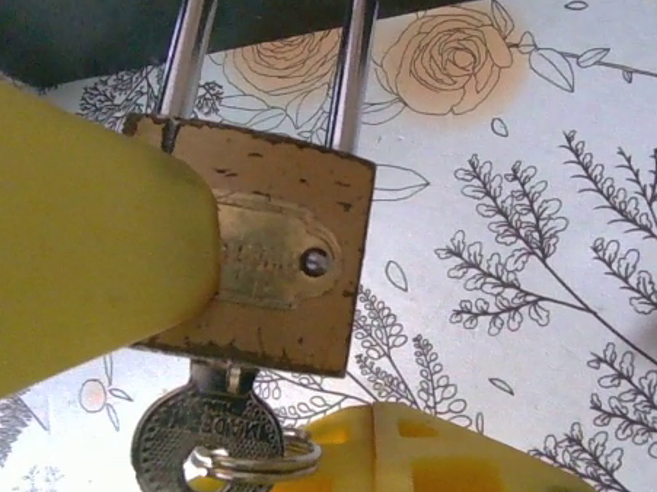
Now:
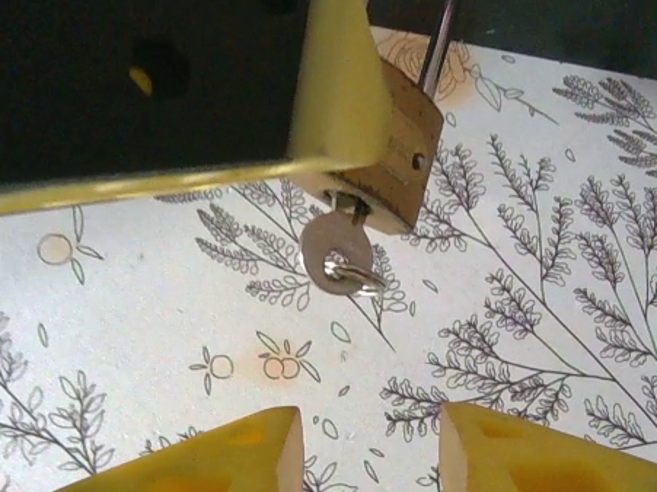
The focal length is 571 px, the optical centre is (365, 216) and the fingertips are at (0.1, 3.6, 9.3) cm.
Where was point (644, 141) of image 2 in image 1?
out of view
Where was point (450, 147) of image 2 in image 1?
[505, 169]
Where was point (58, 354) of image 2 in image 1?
out of view
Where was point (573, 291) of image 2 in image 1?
out of view
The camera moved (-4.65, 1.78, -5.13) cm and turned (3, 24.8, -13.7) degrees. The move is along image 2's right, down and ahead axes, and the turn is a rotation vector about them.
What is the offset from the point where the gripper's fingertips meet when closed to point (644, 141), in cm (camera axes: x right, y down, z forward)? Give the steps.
Match in image 1: out of view, so can't triangulate
Estimated depth ≈ 17.7 cm
Right of the camera = (x - centre x) * depth / focal length = (644 - 365) * 17.7 / 571 = 8.6 cm
Down from the camera = (y - centre y) * depth / focal length = (141 - 216) * 17.7 / 571 = -2.3 cm
Offset = (right, down, depth) - fingertips = (8.6, -2.3, 17.7) - (0.1, 3.6, 9.3) = (8.5, -5.9, 8.4) cm
Between the fingers? no
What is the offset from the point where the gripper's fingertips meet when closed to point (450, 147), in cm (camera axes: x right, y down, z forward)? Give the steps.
Match in image 1: (505, 169)
Lens distortion: small
With the camera's turn undone = (505, 169) rotated by (-3, -24.8, 13.7) degrees = (260, 204)
Disparity in x = 260 - 450 = -190 px
Pixels from centre = 260 - 365 = -105 px
Depth = (focal length * move right - pixels from centre * move ahead) / disparity = (571 * (-4.65) - (-105) * (-5.13)) / (-190) = (-2655.15 - 538.65) / (-190) = -3193.8 / (-190) = 16.8 cm
Right of the camera = (x - centre x) * depth / focal length = (450 - 365) * 16.8 / 571 = 2.5 cm
Down from the camera = (y - centre y) * depth / focal length = (147 - 216) * 16.8 / 571 = -2.0 cm
Offset = (right, down, depth) - fingertips = (2.5, -2.0, 16.8) - (0.1, 3.6, 9.3) = (2.4, -5.6, 7.5) cm
Between the fingers? no
